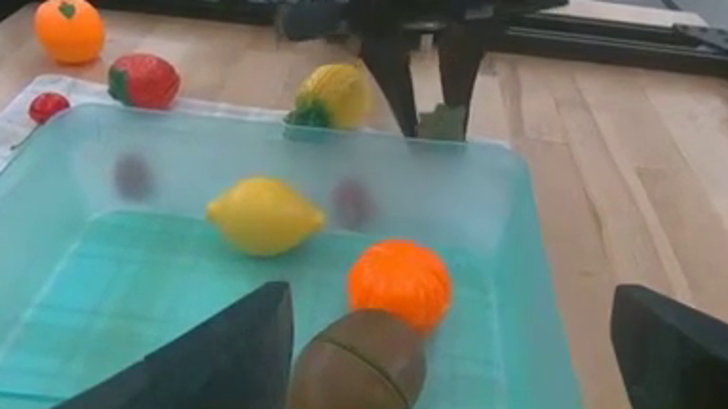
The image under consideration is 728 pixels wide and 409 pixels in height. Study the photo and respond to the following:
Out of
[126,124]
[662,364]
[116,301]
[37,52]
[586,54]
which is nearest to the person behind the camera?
[662,364]

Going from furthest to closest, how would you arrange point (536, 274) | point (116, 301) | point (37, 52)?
point (37, 52) > point (116, 301) > point (536, 274)

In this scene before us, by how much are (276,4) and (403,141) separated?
1.097 ft

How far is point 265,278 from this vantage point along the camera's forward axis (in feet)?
1.11

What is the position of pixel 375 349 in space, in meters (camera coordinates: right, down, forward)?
(0.005, 0.058, 0.244)

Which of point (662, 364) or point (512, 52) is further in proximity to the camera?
point (512, 52)

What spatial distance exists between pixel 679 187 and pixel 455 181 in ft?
0.68

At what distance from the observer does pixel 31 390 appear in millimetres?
273

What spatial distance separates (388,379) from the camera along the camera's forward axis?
0.24 meters

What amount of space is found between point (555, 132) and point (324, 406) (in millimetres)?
343

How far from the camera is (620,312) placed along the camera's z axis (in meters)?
0.10

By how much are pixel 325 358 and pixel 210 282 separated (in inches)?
4.57

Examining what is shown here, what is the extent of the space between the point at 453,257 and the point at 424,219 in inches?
1.11

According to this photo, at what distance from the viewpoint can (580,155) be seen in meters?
0.47

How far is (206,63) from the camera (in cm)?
54.7

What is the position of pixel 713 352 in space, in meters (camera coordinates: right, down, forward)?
(0.043, 0.018, 0.073)

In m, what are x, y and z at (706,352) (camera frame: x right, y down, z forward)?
(0.043, 0.018, 0.074)

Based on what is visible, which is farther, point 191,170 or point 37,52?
point 37,52

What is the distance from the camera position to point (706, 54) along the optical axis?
609 mm

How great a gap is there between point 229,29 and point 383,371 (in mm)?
459

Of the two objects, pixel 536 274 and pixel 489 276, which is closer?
pixel 536 274

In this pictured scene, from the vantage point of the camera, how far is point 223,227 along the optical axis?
332 mm

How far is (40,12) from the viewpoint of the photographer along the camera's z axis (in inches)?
19.96
